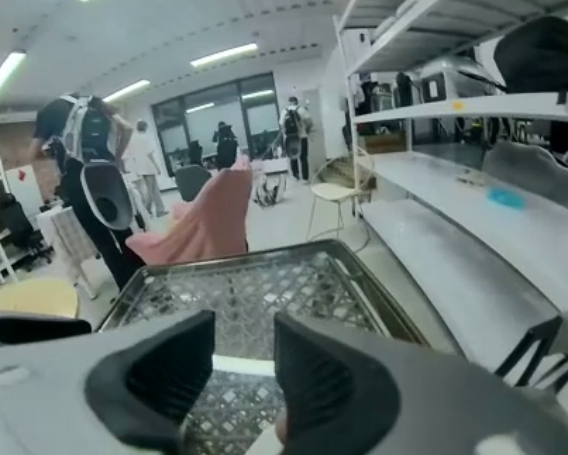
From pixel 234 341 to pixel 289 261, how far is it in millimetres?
263

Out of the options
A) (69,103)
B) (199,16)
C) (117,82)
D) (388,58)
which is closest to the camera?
(69,103)

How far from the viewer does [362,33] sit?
347.8cm

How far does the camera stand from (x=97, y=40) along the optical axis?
1450 millimetres

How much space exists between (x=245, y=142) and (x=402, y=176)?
419.2cm

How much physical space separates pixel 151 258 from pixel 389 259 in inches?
63.55

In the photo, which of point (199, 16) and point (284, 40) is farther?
point (284, 40)

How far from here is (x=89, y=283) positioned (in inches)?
49.78

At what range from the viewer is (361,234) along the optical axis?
1959mm

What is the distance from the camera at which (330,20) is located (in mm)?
2554

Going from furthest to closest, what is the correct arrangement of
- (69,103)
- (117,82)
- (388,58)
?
(117,82), (388,58), (69,103)

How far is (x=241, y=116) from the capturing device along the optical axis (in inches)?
172.51

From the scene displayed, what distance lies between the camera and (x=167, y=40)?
7.205 feet

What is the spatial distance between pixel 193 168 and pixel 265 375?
2.224 metres

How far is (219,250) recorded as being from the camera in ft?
3.281

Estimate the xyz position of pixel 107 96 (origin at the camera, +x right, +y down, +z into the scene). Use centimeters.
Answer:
(-355.4, -269.3, 289.5)

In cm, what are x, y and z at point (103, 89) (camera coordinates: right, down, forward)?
(-353.7, -276.4, 272.3)

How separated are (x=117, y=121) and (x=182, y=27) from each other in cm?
245.6

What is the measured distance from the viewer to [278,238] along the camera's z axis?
2.104 meters

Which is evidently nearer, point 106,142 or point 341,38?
point 106,142

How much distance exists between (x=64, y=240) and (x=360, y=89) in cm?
544.1

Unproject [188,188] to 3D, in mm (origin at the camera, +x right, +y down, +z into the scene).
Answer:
(-1075, -439, 2179)
